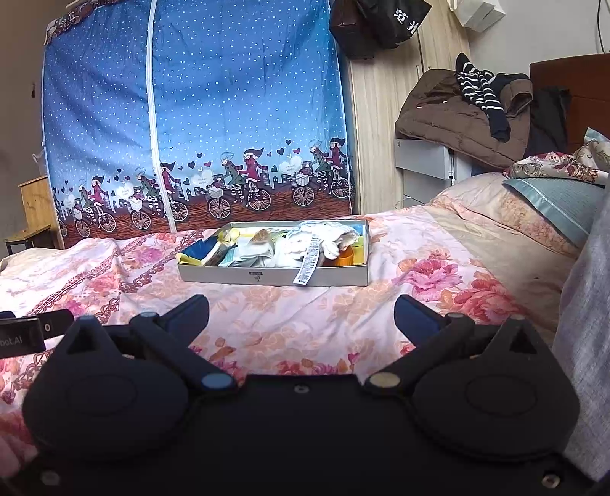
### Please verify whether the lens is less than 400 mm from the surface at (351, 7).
No

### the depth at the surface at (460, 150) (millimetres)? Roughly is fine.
706

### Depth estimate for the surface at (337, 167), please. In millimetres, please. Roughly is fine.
1126

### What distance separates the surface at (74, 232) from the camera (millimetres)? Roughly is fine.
965

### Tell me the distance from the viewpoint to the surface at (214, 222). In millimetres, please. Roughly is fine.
1090

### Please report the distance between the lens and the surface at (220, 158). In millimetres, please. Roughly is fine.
1022

